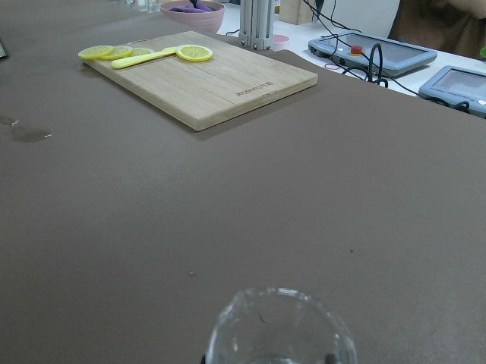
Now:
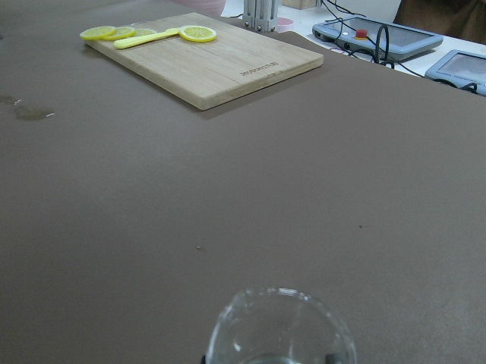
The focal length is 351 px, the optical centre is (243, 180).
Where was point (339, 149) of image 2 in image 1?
[331, 170]
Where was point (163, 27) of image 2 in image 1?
[160, 46]
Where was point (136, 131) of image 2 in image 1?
[131, 153]
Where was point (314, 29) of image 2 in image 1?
[310, 45]
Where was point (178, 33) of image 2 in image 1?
[175, 52]
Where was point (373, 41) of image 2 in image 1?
[368, 58]
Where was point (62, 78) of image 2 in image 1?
[60, 98]
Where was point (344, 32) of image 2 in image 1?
[339, 48]
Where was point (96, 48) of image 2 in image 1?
[93, 67]
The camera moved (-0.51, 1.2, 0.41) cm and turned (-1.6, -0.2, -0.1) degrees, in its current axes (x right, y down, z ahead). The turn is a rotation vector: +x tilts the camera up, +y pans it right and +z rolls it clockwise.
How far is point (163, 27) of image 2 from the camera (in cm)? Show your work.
In image 1: (160, 46)
Lens distortion: small
Without the rotation = (160, 46) rotated by (1.6, 0.2, 0.1) degrees = (161, 35)
Shift in y = 35 - 27 = 8 px, too small to triangulate
Depth by eye ~ 62.6 cm
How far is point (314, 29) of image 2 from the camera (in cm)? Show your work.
In image 1: (310, 45)
Lens distortion: small
Without the rotation = (310, 45) rotated by (1.6, 0.2, 0.1) degrees = (312, 34)
Shift in y = 34 - 29 = 5 px, too small to triangulate
Depth by eye ~ 100.6 cm
